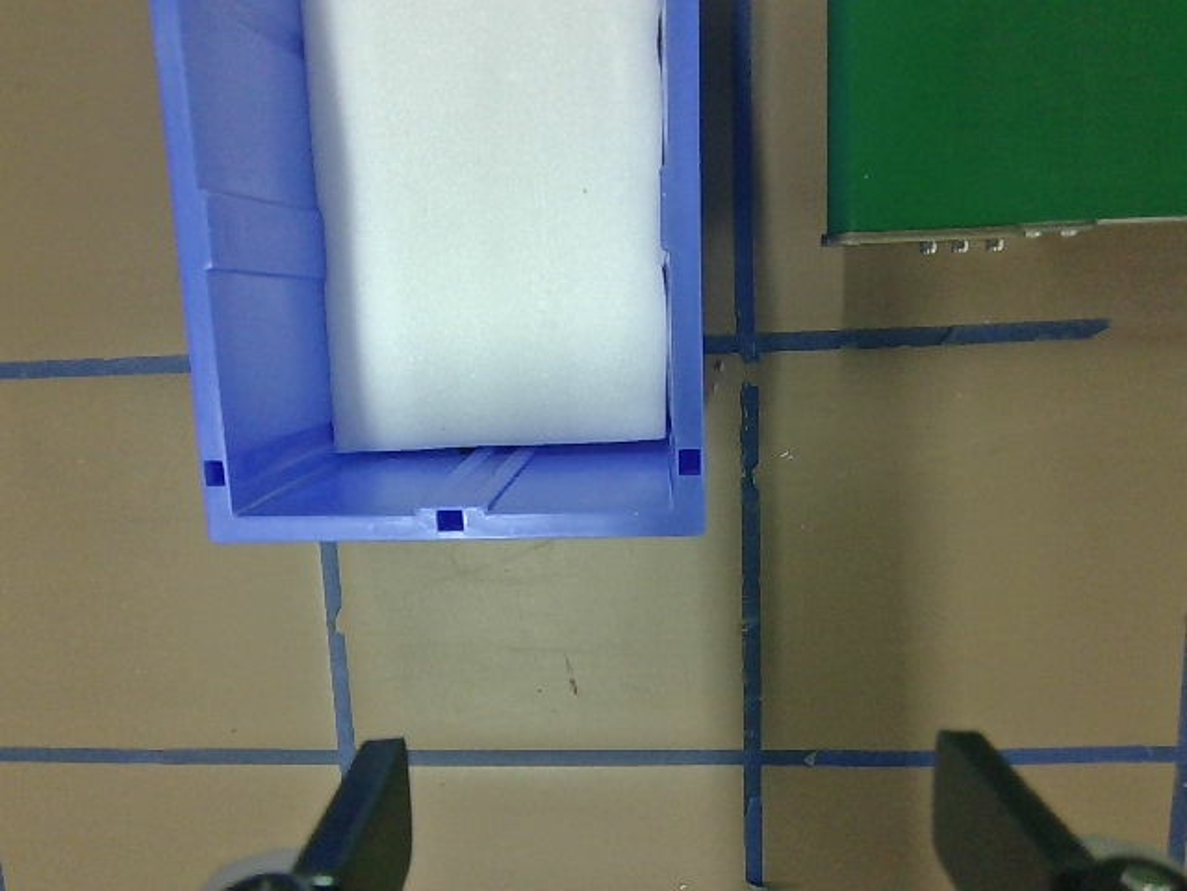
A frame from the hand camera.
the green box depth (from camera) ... 36.4 cm
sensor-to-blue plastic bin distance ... 35.7 cm
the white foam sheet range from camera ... 41.8 cm
